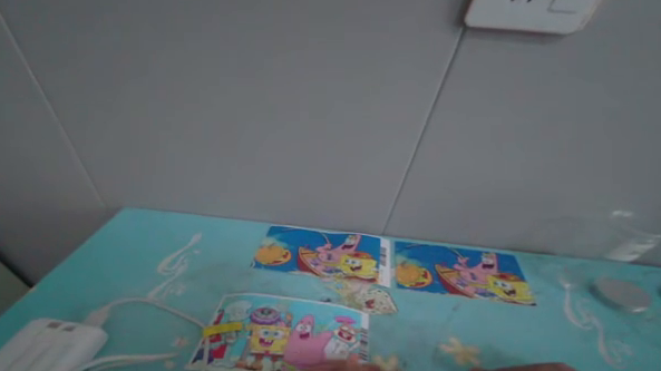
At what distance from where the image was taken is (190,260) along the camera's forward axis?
38.2 cm

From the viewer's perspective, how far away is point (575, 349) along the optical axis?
1.057ft

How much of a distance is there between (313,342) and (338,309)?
53 millimetres

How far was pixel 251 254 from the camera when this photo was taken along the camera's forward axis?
0.405 meters

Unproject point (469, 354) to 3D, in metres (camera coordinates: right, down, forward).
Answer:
(0.131, 0.210, 0.301)

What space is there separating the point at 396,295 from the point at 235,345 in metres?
0.184

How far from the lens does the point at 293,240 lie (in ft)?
1.436

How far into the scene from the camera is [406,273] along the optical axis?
398mm

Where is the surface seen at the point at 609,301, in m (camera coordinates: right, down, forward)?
(0.313, 0.176, 0.390)

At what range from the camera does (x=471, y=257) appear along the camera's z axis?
1.441ft

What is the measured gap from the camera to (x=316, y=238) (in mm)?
444

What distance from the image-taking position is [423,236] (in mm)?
459

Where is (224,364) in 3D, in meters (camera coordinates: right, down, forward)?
(-0.088, 0.199, 0.250)

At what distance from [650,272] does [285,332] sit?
1.523ft

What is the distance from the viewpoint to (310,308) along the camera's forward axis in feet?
1.043
